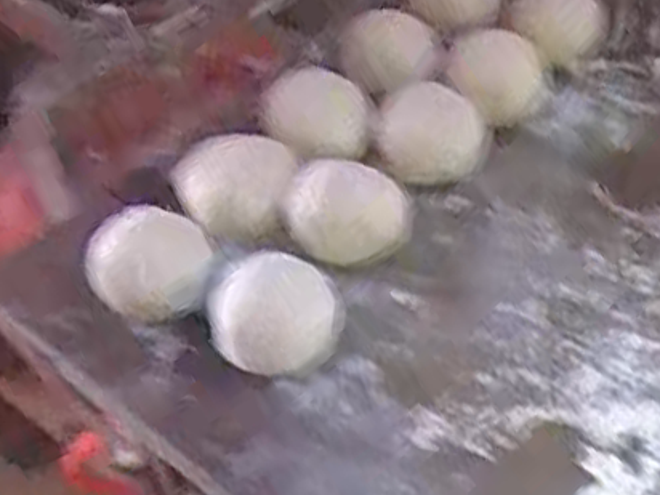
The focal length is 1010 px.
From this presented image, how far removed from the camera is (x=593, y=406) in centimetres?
39.9

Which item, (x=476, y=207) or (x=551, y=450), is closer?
(x=551, y=450)

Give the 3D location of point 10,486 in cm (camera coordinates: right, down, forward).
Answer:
(-37.1, 27.8, 121.7)

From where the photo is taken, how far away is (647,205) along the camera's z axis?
46.9 centimetres

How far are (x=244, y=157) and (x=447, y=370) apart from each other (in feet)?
0.481

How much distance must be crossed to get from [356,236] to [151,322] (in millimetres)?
97

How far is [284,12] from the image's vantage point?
1.994ft

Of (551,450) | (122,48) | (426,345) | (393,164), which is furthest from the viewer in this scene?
(122,48)

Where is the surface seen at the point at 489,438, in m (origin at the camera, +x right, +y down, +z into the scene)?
(0.063, 0.075, 0.397)

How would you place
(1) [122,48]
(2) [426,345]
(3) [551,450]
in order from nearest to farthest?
(3) [551,450]
(2) [426,345]
(1) [122,48]

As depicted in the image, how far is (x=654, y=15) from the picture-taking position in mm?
586

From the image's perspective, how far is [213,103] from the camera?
0.659 meters

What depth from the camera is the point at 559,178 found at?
488mm

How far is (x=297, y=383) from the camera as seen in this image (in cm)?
42.5

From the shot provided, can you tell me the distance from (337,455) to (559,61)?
0.253 m

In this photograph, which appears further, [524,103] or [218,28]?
[218,28]

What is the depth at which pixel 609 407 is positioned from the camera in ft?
1.306

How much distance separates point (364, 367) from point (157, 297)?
94 millimetres

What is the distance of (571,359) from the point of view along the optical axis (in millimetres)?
415

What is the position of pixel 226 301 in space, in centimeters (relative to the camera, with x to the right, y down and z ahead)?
(-4.3, 2.3, 43.0)

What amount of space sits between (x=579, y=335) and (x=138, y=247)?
0.191 metres

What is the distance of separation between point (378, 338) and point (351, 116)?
128mm

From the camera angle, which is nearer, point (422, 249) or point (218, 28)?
point (422, 249)
